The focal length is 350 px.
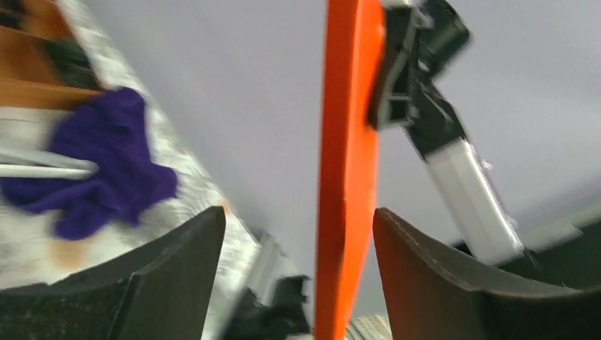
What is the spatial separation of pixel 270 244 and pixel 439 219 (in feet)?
1.326

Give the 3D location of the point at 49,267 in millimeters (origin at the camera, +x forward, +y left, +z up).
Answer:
(386, 279, -109)

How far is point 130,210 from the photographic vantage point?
496 millimetres

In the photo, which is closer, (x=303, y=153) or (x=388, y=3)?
(x=388, y=3)

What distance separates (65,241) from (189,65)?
1.566ft

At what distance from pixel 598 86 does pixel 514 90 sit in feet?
0.516

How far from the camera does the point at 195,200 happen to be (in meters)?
0.682

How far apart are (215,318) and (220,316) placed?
0.014 meters

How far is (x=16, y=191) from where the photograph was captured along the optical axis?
383 mm

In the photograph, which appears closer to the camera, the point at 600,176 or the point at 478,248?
the point at 478,248

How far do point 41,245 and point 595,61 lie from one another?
957mm

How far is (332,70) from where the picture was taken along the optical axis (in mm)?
120

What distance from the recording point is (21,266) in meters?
0.363

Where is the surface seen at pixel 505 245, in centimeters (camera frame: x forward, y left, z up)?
(43.5, -26.0, -9.6)

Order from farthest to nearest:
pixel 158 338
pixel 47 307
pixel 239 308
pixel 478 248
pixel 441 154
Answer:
pixel 239 308
pixel 478 248
pixel 441 154
pixel 158 338
pixel 47 307

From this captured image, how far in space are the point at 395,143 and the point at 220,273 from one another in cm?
44.8

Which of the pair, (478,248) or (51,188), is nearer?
(51,188)

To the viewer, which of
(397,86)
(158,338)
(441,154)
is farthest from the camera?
(441,154)

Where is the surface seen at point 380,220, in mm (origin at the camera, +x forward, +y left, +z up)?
(128, -29, -18)

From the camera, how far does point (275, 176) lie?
2.733ft

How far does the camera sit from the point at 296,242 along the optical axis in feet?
2.903

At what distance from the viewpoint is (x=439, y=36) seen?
343 mm

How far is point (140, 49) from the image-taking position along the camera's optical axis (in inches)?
30.37
